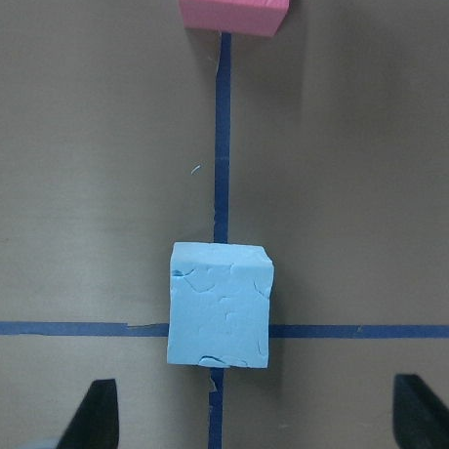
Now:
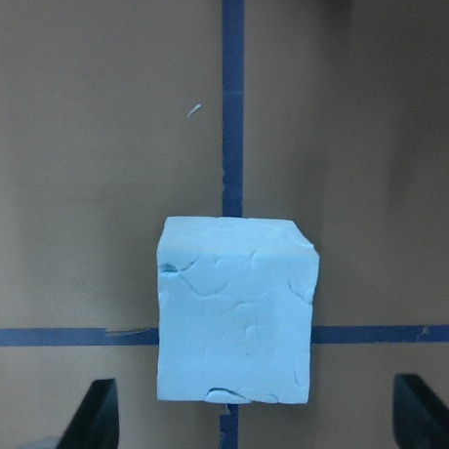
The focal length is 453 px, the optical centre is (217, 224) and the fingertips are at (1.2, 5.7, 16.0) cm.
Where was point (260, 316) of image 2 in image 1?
[235, 306]
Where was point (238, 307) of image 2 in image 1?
[222, 300]
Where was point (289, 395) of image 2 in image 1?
[255, 361]
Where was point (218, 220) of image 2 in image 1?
[210, 244]
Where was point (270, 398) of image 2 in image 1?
[242, 364]
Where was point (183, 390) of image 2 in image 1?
[184, 357]
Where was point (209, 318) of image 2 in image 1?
[202, 307]
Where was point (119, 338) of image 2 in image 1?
[137, 330]
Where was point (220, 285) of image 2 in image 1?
[210, 285]
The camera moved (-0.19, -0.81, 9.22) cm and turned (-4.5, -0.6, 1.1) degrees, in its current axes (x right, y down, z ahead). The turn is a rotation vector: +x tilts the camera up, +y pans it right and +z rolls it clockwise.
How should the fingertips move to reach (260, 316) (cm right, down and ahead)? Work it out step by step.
Match in image 1: (235, 306)
Lens distortion: small
Corrected for the turn = (235, 306) rotated by (4.5, 0.6, -1.1) degrees = (241, 269)
Disparity in y = 269 - 316 = -47 px
Pixels from centre = 269 - 224 = 45 px
Depth = (focal length · move down - pixels from centre · move ahead) / disparity = (453 · (-0.81) - 45 · 9.22) / (-47) = (-366.93 - 414.9) / (-47) = -781.83 / (-47) = 16.6 cm
Right of the camera = (x - centre x) · depth / focal length = (260 - 217) · 16.6 / 453 = 1.6 cm
Down from the camera = (y - centre y) · depth / focal length = (316 - 224) · 16.6 / 453 = 3.4 cm
Offset = (right, down, depth) - fingertips = (1.6, 3.4, 16.6) - (1.2, 5.7, 16.0) = (0.4, -2.3, 0.6) cm
If I closed now, would that point be between the fingertips? no
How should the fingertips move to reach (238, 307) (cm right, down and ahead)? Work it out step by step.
Match in image 1: (222, 300)
Lens distortion: small
Corrected for the turn = (222, 300) rotated by (4.5, 0.6, -1.1) degrees = (228, 264)
Disparity in y = 264 - 307 = -43 px
Pixels from centre = 264 - 224 = 40 px
Depth = (focal length · move down - pixels from centre · move ahead) / disparity = (453 · (-0.81) - 40 · 9.22) / (-43) = (-366.93 - 368.8) / (-43) = -735.73 / (-43) = 17.1 cm
Right of the camera = (x - centre x) · depth / focal length = (238 - 217) · 17.1 / 453 = 0.8 cm
Down from the camera = (y - centre y) · depth / focal length = (307 - 224) · 17.1 / 453 = 3.1 cm
Offset = (right, down, depth) - fingertips = (0.8, 3.1, 17.1) - (1.2, 5.7, 16.0) = (-0.4, -2.6, 1.1) cm
If I closed now, would that point be between the fingertips? no
